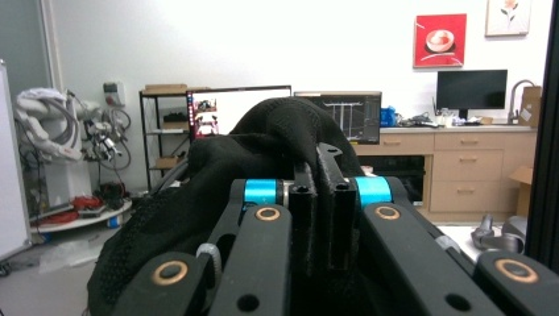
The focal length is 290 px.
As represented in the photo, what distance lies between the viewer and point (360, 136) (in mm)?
1751

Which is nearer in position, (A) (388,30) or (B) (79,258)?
(B) (79,258)

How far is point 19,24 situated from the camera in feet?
9.260

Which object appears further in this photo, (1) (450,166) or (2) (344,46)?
(2) (344,46)

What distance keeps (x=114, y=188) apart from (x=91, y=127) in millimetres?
658

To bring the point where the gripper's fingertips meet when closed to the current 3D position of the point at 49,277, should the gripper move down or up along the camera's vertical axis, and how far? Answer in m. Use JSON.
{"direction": "down", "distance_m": 0.776}

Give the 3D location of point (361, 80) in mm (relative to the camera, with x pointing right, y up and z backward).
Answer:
(813, 757, -2839)

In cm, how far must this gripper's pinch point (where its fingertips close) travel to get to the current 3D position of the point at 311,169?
1.1

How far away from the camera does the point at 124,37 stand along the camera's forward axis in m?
3.079

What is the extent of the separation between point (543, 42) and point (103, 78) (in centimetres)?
444.4

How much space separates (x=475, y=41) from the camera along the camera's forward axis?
2713mm

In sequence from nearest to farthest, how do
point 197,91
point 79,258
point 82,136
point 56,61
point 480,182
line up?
1. point 197,91
2. point 79,258
3. point 480,182
4. point 82,136
5. point 56,61

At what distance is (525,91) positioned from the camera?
2385 millimetres

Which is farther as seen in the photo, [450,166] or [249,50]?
[249,50]

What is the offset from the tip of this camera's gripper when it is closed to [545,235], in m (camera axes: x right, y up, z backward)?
(0.807, -0.234, -0.764)

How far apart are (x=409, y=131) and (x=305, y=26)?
1434 mm

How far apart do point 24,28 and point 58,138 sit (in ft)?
4.730

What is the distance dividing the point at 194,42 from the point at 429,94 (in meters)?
2.437

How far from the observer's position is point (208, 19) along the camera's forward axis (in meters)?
2.959

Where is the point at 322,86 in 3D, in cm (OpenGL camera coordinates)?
(42.7, 71.6, -289.0)

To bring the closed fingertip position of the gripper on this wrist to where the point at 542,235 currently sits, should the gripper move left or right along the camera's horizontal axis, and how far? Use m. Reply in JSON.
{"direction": "right", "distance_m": 0.803}

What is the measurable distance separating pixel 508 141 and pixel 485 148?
0.596 feet

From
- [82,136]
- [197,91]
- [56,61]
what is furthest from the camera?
[56,61]

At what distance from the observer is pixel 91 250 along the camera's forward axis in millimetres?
2135

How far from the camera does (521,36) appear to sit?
267.7 centimetres

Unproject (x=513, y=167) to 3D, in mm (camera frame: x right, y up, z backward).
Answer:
(1967, -91, -2393)

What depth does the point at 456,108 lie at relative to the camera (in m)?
2.708
